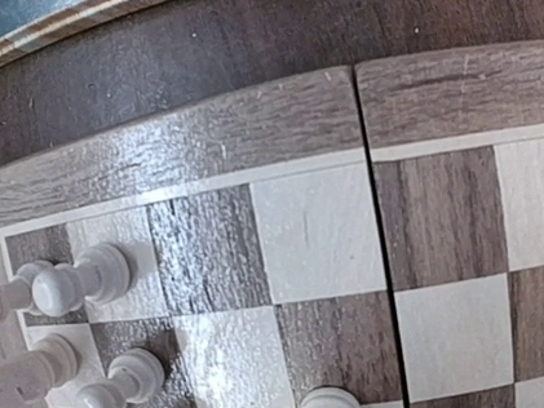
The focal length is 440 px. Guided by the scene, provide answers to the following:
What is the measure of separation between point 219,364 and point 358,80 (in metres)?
0.08

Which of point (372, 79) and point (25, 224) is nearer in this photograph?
point (372, 79)

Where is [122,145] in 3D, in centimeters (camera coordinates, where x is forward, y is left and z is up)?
(11.4, 4.1, 1.6)

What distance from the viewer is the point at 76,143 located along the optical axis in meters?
0.12

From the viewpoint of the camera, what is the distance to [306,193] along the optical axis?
0.337ft

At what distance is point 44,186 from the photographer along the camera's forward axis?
0.403 feet

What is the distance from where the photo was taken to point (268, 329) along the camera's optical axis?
0.355 ft

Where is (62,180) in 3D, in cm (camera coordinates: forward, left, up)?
(12.1, 6.2, 0.7)

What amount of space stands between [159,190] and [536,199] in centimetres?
9.4

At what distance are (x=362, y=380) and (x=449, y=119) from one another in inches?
2.66

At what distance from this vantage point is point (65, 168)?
0.12 m

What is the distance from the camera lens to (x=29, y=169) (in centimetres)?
12.4

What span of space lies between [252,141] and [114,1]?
0.07 meters

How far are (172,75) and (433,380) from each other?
118 mm

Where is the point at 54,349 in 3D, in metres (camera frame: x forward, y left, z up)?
(0.120, 0.068, -0.043)

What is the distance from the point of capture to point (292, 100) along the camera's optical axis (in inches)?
4.01

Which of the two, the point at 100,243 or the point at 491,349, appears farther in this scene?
the point at 100,243

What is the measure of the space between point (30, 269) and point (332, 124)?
0.314 ft

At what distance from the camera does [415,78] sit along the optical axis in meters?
0.09

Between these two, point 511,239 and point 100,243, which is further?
point 100,243

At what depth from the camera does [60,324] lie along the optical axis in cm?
12.6
